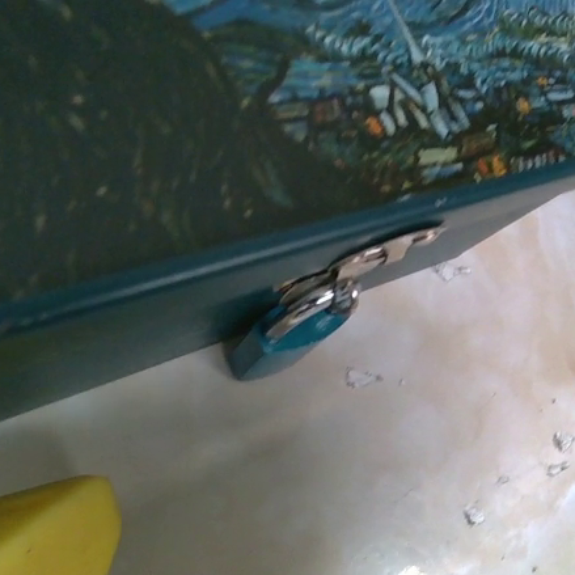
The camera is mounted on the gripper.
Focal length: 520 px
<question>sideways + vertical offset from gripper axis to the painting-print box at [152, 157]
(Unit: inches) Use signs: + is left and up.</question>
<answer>(1.0, 2.5)</answer>
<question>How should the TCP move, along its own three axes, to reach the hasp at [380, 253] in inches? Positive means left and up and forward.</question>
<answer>(-0.1, 1.7, 0.5)</answer>
